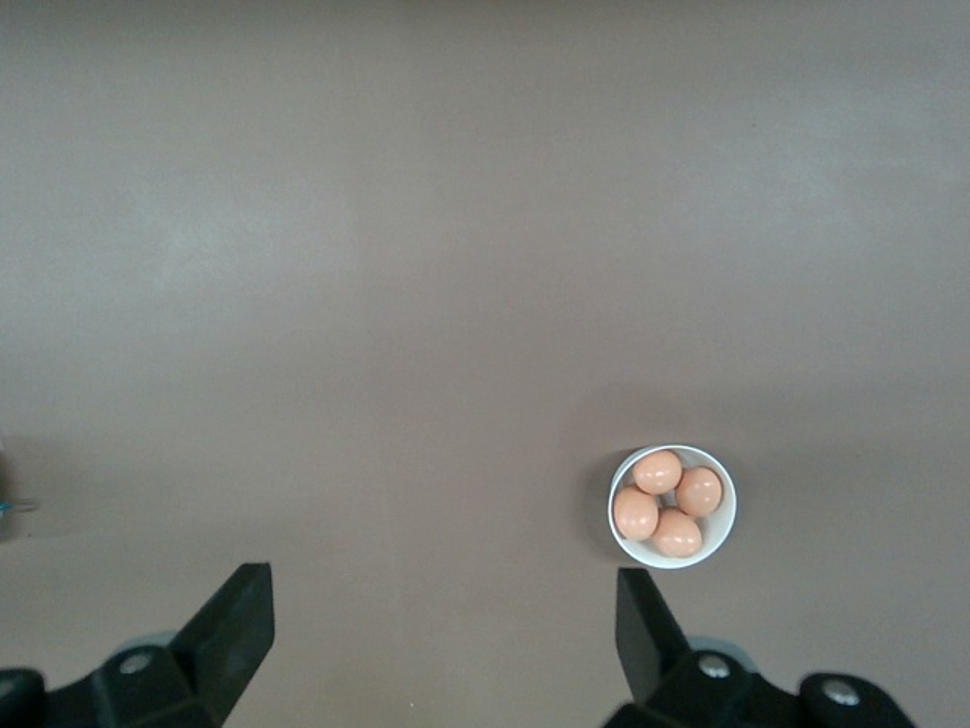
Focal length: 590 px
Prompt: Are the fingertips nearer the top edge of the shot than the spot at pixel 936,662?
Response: yes

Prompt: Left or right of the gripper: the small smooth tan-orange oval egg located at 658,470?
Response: right

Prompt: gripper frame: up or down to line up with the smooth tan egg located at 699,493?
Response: down

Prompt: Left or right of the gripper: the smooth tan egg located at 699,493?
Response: right

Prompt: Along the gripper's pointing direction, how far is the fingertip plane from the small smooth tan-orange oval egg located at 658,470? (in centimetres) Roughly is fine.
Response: 36 cm

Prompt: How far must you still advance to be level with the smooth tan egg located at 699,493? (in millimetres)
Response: 367 mm

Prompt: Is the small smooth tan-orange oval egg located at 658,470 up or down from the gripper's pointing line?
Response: down

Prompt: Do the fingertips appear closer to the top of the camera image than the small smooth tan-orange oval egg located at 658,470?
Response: no

